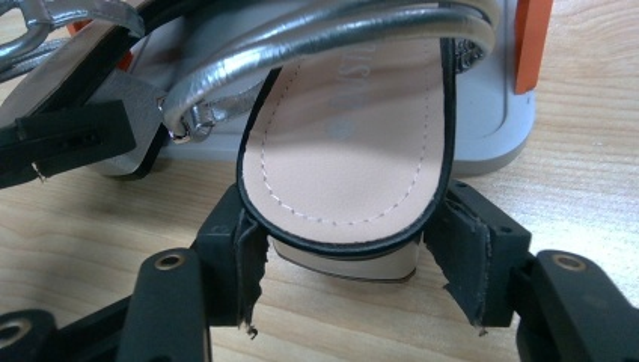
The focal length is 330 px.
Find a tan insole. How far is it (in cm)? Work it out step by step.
Pixel: (344, 154)
Edge pixels: (246, 151), (444, 137)
Span in the image = sqrt((444 - 246)**2 + (151 - 137)**2) = 198 px
Physical span ~ 5.0 cm
Depth = focal length * physical span / span in the image = 330 * 5.0 / 198 = 8.3 cm
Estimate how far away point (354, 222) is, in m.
0.072
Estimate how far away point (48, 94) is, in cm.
13.1
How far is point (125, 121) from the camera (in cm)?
14.6
